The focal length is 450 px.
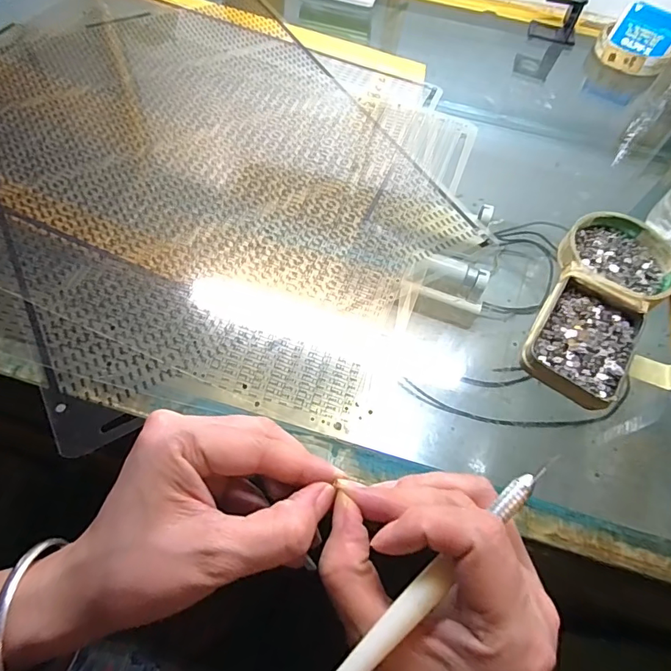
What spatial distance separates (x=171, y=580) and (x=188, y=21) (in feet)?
1.840

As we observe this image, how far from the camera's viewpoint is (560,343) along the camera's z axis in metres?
0.324

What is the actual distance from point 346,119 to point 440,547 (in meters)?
0.389

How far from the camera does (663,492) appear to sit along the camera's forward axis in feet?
1.601

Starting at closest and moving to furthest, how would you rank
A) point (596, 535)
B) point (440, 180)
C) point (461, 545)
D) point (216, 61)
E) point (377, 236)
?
point (461, 545) → point (596, 535) → point (377, 236) → point (440, 180) → point (216, 61)

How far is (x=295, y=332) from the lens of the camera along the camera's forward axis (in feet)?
1.023

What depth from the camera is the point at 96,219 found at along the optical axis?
341mm

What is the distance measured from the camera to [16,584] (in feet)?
0.620

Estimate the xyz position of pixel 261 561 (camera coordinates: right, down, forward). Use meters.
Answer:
(-0.028, 0.084, 0.178)

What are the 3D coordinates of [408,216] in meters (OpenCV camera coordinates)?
(0.061, -0.101, 0.377)

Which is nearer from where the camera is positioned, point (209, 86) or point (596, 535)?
point (596, 535)

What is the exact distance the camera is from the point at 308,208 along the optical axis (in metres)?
0.369

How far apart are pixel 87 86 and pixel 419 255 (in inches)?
14.27

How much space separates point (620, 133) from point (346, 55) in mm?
474

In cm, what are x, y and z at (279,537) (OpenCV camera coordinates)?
(-2.2, 7.6, 17.9)

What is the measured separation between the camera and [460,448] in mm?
468

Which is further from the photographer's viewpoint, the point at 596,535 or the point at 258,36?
the point at 258,36

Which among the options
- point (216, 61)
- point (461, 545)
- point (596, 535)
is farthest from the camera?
point (216, 61)

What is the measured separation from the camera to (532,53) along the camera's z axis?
623mm

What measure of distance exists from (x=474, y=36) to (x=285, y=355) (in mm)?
608

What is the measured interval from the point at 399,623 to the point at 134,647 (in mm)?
320

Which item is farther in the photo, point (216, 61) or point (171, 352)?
point (216, 61)

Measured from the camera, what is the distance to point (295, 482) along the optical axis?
201 millimetres
